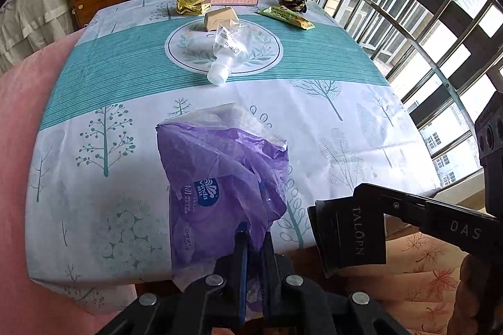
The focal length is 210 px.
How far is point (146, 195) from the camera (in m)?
0.201
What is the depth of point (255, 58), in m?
0.298
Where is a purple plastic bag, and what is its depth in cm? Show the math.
Pixel: (215, 172)
Opposite edges: (168, 200), (285, 187)
Apparent size = √((285 - 168)² + (200 - 187)²) = 118 px
True size ≈ 6.9 cm
Distance from the camera = focal length · true size / apparent size = 210 · 6.9 / 118 = 12.3 cm
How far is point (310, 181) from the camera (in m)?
0.236
